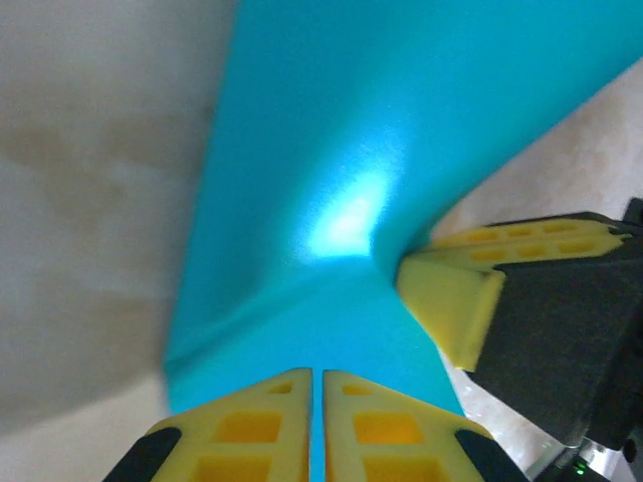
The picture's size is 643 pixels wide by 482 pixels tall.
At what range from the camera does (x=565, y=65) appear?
0.162m

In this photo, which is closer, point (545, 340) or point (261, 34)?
point (261, 34)

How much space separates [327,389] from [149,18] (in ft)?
0.256

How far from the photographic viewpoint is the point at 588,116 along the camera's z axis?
0.191 meters

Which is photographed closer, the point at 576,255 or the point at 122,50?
the point at 122,50

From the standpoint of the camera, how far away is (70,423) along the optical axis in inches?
3.44

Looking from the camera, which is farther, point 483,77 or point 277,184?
point 483,77

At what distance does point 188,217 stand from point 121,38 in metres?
0.036

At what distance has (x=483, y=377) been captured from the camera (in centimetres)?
11.6

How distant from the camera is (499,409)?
24.8cm

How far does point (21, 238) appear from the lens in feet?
0.233

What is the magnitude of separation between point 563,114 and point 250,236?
0.518 ft

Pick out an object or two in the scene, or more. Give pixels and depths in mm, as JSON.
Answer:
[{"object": "paper", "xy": [332, 171], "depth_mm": 108}]

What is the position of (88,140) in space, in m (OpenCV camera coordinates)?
(-0.042, -0.019, 0.072)

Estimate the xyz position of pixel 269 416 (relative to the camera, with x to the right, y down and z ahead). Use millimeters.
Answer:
(-8, 31, 71)

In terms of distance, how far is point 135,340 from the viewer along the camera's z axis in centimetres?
9.0

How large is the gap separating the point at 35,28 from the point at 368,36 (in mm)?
72

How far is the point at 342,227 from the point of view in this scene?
0.117 meters
